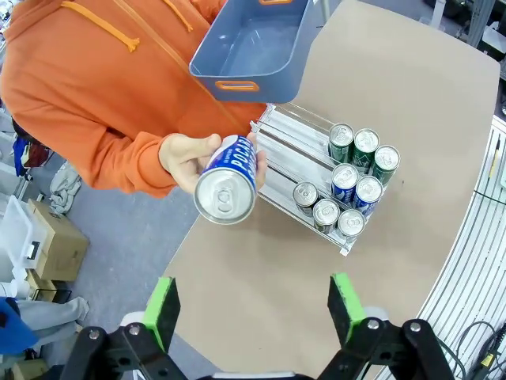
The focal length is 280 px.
* **est. distance the dark can at <304, 191> to the blue beverage can at <345, 174> (centimeters):** 8.7
* **the dark can at <304, 191> distance from lens (centimeters):** 55.5
* **the dark can at <304, 191> physical width (centimeters):** 4.9
* **the blue beverage can at <345, 174> depth (centimeters):** 52.5
